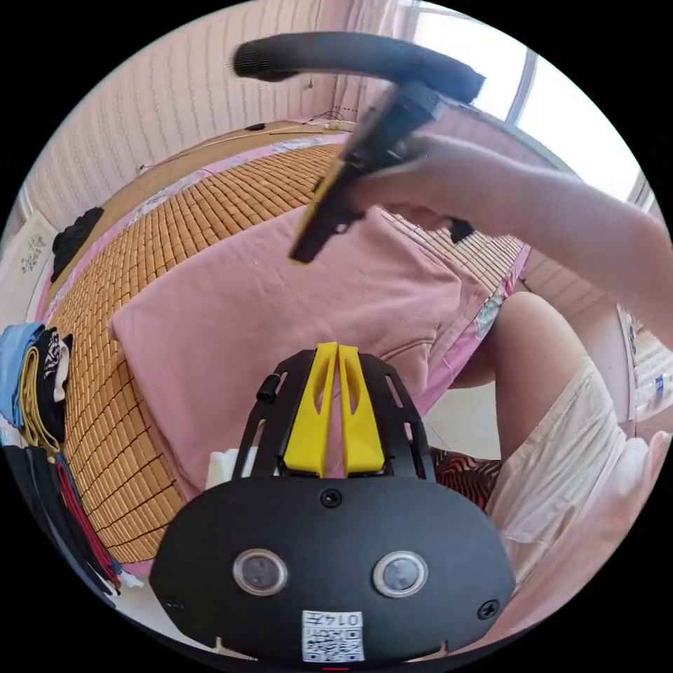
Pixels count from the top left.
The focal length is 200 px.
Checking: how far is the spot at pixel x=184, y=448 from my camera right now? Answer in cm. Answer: 16.8 cm
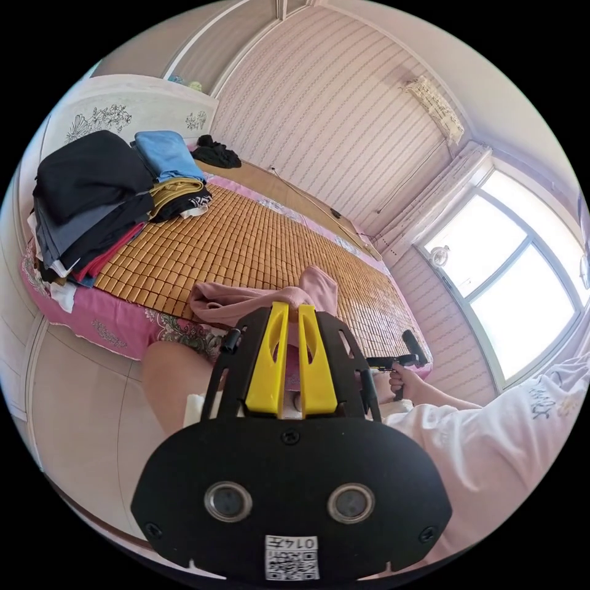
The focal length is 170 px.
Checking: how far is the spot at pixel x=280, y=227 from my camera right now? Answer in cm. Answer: 86.2 cm
